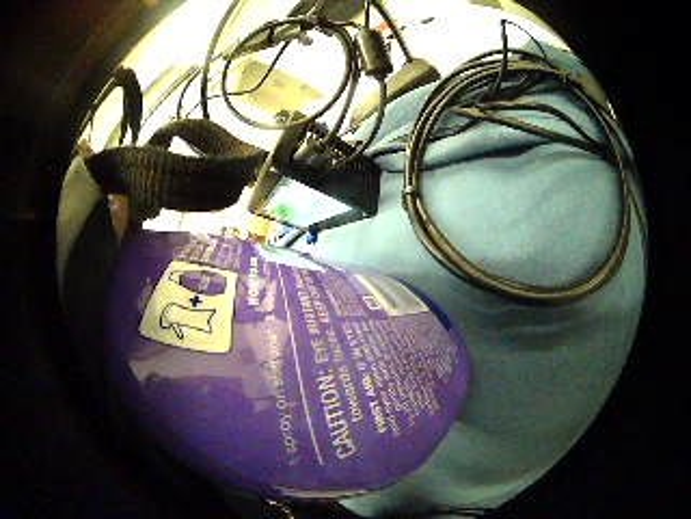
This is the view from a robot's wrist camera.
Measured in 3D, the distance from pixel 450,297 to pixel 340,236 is 5.3 inches.
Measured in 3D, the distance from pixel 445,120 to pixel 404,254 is 4.4 inches.
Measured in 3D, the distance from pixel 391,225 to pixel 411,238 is 0.9 inches.
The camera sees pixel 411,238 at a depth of 4.4 inches.
